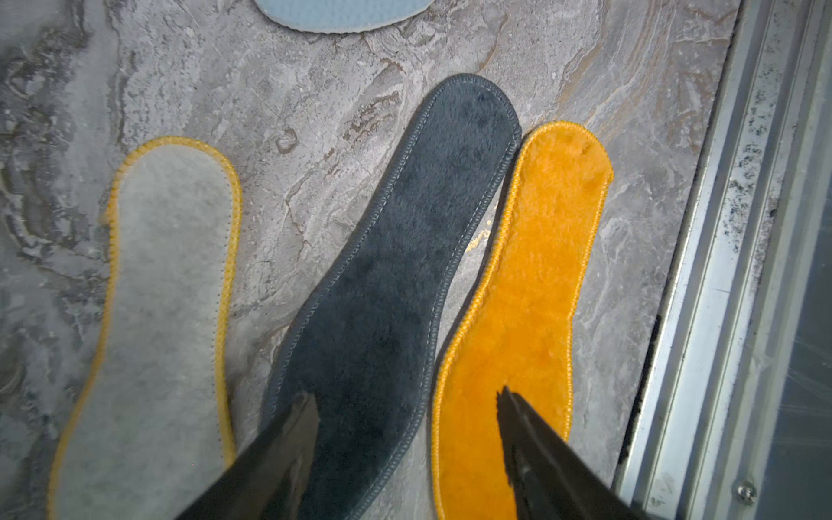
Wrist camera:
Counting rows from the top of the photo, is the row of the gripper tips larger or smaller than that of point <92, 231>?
Larger

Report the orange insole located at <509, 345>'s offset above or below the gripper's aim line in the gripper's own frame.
Down: 34 millimetres

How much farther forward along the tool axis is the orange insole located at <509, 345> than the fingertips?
61 millimetres

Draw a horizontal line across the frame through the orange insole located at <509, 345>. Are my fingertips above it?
No

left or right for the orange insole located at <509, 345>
Right

